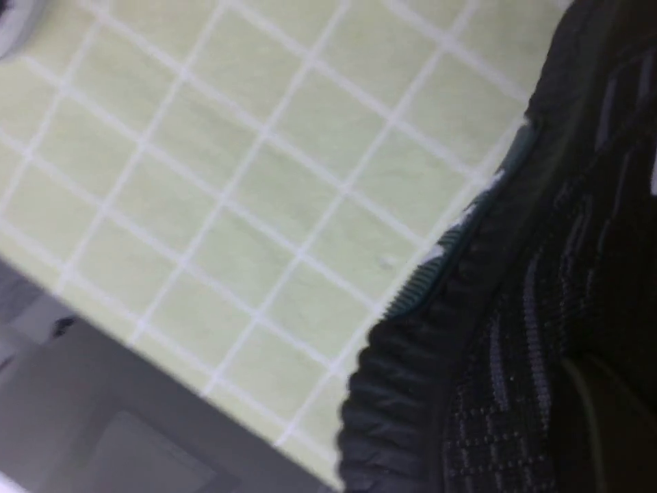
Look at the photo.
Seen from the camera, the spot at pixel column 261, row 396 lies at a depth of 13.2 in.
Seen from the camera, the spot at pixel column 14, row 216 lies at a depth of 13.4 in.
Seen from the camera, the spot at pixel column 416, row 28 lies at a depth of 11.2 in.
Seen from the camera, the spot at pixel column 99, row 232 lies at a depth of 13.2 in.
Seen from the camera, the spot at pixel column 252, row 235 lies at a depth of 12.5 in.
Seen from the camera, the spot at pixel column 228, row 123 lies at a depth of 12.2 in.
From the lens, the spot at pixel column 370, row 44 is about 11.4 in away.
